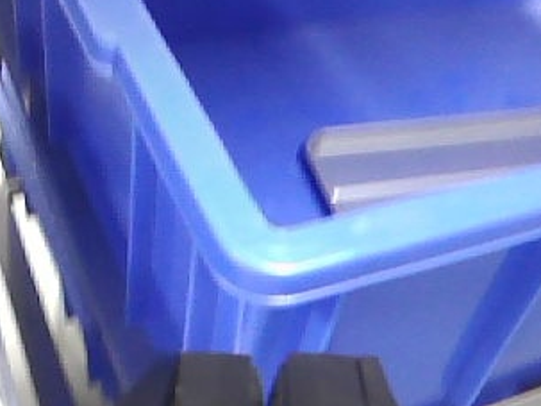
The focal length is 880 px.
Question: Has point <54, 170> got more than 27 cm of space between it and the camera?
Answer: yes

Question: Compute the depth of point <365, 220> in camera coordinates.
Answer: 26.4 cm

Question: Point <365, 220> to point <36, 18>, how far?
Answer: 24.7 cm

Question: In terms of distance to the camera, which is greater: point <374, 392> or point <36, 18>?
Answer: point <36, 18>

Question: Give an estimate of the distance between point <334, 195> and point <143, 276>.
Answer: 17.3 cm

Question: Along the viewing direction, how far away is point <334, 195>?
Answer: 51.9 cm

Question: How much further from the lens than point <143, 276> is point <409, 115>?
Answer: 22.3 cm

